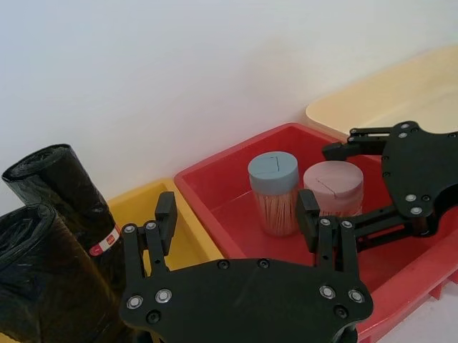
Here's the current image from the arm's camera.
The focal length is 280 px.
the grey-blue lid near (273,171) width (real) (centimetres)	4.8
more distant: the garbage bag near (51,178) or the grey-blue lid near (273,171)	grey-blue lid
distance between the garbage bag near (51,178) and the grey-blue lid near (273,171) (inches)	7.4
